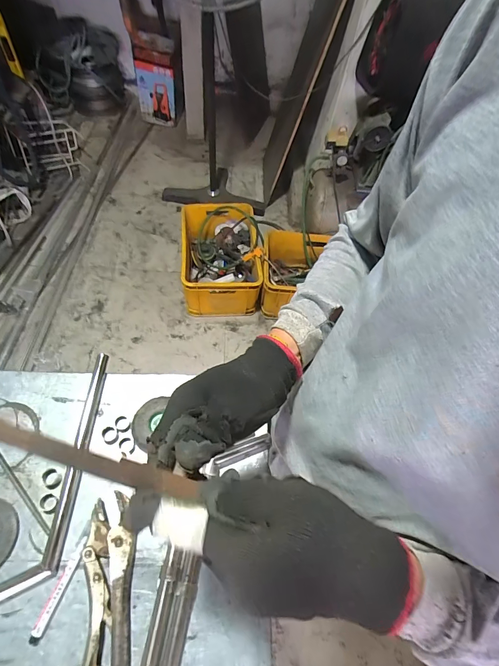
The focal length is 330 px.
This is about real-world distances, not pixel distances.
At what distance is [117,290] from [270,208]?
1073mm

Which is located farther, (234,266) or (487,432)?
(234,266)

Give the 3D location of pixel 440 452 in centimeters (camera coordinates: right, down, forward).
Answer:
(11.8, 7.4, 20.4)

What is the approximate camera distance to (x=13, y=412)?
520 mm

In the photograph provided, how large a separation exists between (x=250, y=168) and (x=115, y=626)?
2.57 metres

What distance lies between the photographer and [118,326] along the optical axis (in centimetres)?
161.7

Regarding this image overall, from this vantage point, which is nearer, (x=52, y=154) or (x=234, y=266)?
(x=234, y=266)

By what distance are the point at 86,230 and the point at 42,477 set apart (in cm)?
185.7

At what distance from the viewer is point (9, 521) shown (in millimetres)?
448

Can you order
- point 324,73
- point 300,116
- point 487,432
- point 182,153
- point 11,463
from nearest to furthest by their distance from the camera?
point 487,432
point 11,463
point 324,73
point 300,116
point 182,153

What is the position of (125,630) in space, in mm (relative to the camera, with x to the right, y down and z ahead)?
(-147, 353, 392)

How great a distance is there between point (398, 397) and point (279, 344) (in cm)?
12.7

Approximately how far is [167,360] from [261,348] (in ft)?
4.47

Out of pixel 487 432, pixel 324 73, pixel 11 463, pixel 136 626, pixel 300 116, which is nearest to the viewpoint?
pixel 487 432

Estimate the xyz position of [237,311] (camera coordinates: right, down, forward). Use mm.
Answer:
(-59, -110, 1688)

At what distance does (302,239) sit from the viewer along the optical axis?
5.659ft

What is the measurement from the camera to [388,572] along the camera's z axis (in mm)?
217

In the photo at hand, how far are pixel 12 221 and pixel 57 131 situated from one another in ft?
2.38

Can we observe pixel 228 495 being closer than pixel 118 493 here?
Yes

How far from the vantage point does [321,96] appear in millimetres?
1609

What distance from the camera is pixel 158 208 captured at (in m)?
2.05

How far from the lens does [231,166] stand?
2.37 m

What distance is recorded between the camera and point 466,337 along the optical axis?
0.18m
